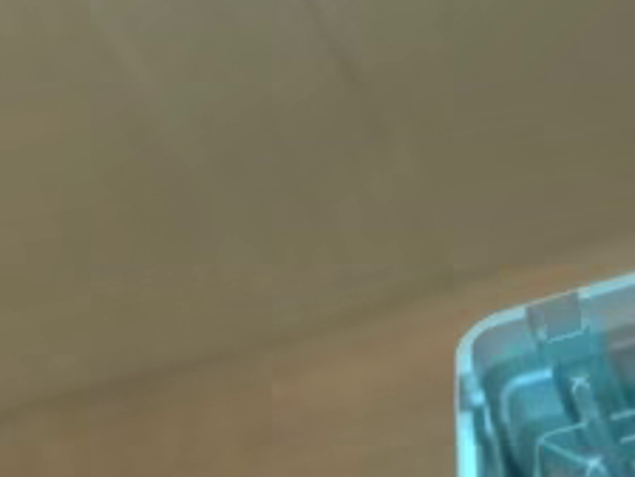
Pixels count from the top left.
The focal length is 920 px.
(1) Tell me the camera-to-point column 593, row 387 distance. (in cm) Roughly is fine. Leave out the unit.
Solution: 52
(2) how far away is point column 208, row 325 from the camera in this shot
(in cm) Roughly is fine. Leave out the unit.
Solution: 80
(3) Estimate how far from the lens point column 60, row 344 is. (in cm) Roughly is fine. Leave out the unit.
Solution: 84
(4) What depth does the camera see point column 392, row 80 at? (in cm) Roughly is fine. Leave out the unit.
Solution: 65
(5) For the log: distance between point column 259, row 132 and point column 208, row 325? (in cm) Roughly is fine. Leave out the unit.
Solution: 20
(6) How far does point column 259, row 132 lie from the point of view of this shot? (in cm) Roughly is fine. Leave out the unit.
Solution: 69
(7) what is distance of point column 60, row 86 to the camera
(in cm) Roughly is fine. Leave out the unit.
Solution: 69
